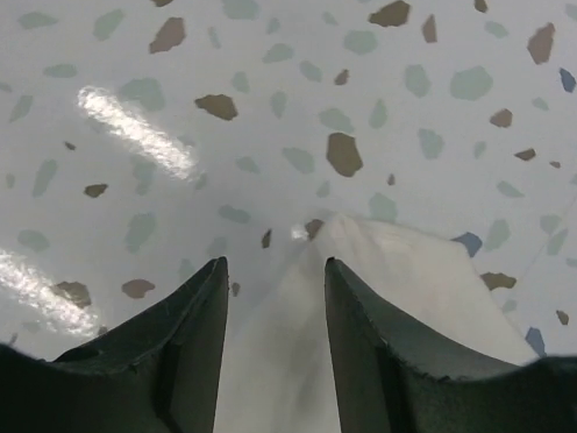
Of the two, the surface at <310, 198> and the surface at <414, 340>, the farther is the surface at <310, 198>.
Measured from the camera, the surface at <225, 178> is 20.9 centimeters away.
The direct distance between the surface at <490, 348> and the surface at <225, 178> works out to 14.6 centimeters.
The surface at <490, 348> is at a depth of 21.4 centimeters.
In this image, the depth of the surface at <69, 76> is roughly 20.6 centimeters.
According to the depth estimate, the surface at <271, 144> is 21.1 centimeters from the camera.
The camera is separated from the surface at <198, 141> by 20.9 centimeters.
